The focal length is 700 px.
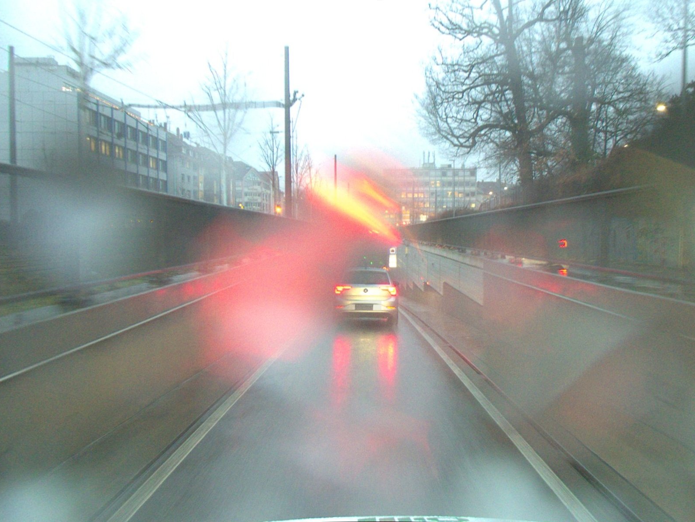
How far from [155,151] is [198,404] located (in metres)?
30.0

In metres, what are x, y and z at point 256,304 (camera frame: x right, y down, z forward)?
(-1.80, 0.82, 13.99)

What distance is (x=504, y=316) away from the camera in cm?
1346

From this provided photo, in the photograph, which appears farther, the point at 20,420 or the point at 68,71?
the point at 68,71

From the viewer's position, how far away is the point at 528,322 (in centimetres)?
1141

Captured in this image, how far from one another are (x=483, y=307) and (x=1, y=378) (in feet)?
42.1

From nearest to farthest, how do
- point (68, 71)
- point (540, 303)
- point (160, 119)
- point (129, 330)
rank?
point (129, 330), point (68, 71), point (540, 303), point (160, 119)

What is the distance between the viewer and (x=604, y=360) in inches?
306

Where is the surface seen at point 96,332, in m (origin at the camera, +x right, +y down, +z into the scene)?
(-1.98, 0.54, 5.62)

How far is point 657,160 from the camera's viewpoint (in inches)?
881

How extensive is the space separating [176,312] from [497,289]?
26.3 feet

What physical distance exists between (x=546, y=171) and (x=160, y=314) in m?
33.8

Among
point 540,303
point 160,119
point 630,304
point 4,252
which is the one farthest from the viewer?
point 160,119

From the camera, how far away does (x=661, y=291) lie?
22.0ft

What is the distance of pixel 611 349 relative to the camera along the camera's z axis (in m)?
7.57

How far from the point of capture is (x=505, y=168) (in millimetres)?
49309

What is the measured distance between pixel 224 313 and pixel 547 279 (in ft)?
16.1

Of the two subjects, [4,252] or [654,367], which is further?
[654,367]

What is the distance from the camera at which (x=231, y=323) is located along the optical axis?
37.8 ft

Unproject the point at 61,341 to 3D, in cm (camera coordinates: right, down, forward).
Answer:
(-202, 55, 507)

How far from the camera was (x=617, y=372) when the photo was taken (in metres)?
7.40

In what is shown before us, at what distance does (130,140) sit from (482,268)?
23.8m

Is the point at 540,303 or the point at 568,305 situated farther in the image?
the point at 540,303
